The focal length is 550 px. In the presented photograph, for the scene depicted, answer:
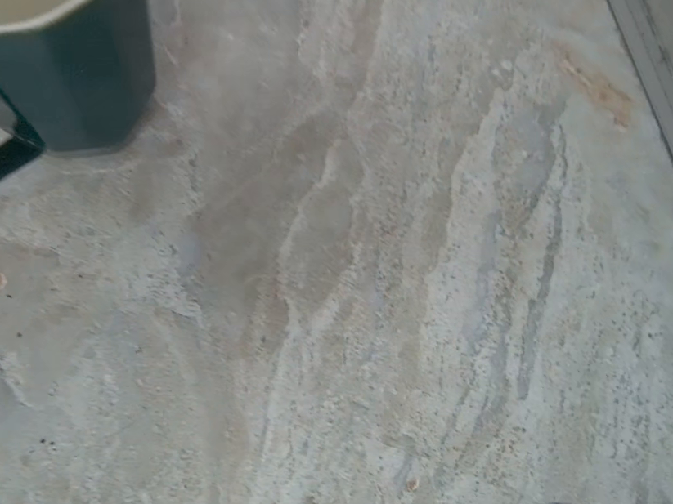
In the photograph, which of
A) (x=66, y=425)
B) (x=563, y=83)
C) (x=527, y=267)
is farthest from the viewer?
(x=563, y=83)

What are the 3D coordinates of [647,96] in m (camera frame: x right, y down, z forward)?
(0.166, -0.079, 0.320)

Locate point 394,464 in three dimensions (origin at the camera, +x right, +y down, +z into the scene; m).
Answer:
(0.023, 0.085, 0.245)

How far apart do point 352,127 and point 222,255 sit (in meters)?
0.091

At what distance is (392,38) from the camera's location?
29.8cm

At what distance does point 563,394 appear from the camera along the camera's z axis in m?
0.267

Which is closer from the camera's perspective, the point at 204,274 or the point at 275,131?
the point at 204,274

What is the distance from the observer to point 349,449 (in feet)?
0.797

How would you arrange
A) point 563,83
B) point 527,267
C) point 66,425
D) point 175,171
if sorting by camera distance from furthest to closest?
point 563,83
point 527,267
point 175,171
point 66,425

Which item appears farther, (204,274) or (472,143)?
(472,143)

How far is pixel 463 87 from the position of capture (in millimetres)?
297

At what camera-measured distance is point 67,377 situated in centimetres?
22.7

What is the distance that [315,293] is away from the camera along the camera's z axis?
0.256m

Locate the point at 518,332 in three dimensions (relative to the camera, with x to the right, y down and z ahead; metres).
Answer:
(0.082, 0.035, 0.270)

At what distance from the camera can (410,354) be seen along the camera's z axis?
0.258 metres

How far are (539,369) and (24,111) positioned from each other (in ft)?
0.787

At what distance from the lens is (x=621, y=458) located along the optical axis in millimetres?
265

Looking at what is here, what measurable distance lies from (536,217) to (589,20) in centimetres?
12.0

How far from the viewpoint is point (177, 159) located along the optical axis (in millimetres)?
259

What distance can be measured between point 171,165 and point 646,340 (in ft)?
0.783

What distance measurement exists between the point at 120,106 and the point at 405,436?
0.177 meters

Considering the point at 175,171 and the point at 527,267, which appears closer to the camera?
the point at 175,171

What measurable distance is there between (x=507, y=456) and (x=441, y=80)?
0.174m
